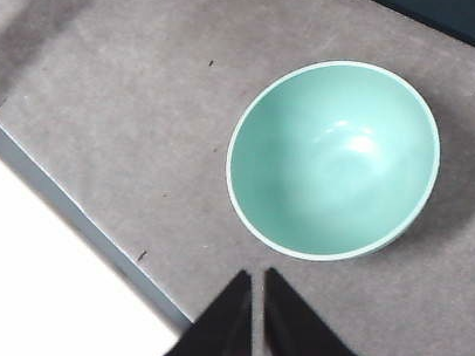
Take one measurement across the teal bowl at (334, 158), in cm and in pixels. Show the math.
True span ≈ 12.5 cm
Edge pixels: (227, 161), (439, 161)
Apparent span = 439 - 227 = 212 px
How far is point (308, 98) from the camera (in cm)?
34.1
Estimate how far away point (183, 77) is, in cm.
42.3
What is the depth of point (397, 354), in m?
0.295
